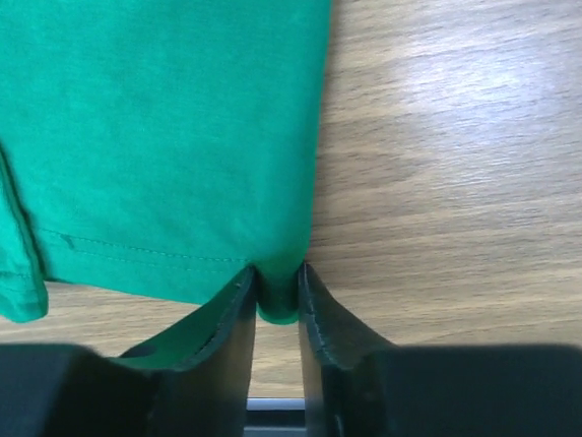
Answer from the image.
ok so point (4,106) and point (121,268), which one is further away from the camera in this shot point (121,268)
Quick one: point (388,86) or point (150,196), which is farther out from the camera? point (150,196)
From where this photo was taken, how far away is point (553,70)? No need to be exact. about 105 mm
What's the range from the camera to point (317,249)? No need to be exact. about 146 mm
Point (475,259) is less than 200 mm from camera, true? yes
